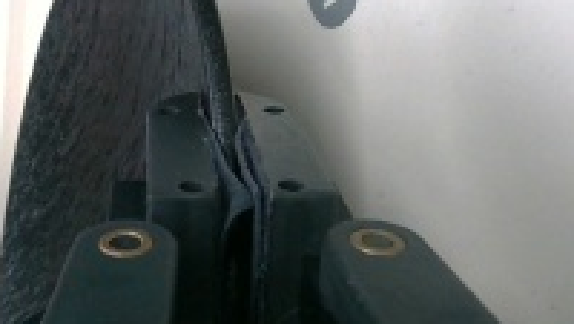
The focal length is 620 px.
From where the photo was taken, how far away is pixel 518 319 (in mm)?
119

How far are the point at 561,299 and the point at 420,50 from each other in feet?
0.189

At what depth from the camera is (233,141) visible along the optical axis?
10.8 centimetres

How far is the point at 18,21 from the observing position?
29.1 cm

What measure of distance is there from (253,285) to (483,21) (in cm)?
7.6

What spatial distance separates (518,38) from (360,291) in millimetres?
76

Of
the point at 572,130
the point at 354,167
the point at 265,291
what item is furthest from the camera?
the point at 354,167

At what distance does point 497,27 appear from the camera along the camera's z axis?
13.1 cm

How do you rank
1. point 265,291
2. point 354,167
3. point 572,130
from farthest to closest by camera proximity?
point 354,167
point 572,130
point 265,291

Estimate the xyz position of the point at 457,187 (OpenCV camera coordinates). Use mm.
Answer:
(33, 5, 131)

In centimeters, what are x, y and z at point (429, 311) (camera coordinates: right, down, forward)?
(1.5, 1.6, 7.0)

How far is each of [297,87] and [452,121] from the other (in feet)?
0.148

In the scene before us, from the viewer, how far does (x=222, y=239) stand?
0.091m

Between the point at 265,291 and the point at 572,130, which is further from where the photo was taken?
the point at 572,130

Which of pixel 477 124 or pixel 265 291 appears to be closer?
pixel 265 291

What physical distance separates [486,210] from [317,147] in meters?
0.044

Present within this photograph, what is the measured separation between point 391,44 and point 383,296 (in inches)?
3.42

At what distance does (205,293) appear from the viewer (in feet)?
0.290

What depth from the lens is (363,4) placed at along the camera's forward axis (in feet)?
0.507

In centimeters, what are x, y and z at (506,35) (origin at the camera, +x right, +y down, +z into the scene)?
(4.1, -2.4, 12.9)

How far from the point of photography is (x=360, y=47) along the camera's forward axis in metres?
0.153

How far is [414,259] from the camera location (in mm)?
79
